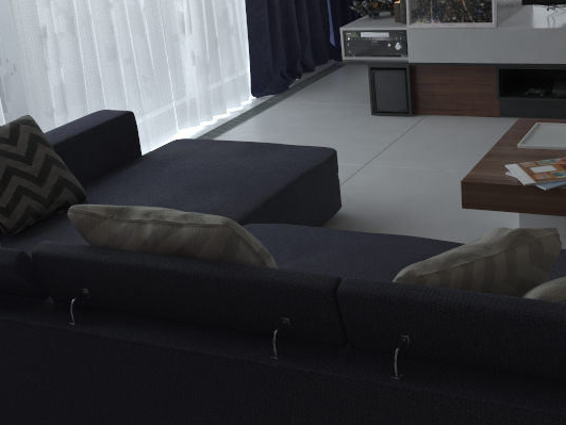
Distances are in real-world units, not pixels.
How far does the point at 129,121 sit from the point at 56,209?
757mm

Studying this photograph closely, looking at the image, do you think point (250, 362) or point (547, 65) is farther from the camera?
point (547, 65)

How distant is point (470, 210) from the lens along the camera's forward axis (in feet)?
12.7

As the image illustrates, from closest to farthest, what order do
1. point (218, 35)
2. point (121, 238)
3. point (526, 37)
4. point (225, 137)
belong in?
point (121, 238) → point (526, 37) → point (225, 137) → point (218, 35)

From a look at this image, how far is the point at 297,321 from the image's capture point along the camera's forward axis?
6.65ft

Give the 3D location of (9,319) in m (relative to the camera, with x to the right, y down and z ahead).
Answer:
(-0.67, 0.26, 2.34)

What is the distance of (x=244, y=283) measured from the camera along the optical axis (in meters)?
2.03

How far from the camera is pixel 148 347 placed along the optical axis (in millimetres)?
2145

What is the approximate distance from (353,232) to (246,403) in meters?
1.05

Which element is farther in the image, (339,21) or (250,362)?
(339,21)

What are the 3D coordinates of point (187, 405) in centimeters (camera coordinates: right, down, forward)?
(-21, 43, 215)

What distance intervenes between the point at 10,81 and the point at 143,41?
793 millimetres

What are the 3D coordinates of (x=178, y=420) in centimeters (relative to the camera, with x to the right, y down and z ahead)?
(-24, 47, 218)

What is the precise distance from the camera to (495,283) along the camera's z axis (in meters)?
1.97

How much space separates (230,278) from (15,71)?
2.84 m

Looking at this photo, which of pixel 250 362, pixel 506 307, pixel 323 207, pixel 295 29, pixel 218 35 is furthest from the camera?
pixel 295 29

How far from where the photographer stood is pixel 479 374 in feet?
6.12

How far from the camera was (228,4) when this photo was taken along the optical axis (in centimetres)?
565

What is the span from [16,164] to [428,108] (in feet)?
8.88

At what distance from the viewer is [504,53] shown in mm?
4913

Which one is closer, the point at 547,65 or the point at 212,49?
the point at 547,65

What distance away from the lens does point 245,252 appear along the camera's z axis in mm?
2148

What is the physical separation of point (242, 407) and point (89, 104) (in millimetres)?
2930
